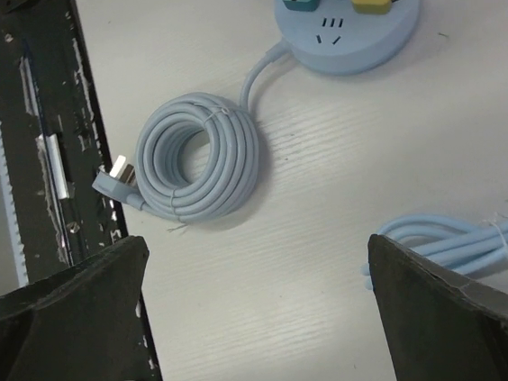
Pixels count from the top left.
Query: Would pushing the yellow plug at column 370, row 4 toward the gripper mean moving it rightward in the camera's view?
Result: No
Query: Which side edge of the image is the yellow plug at column 370, row 4 close to, left or right?
Result: Right
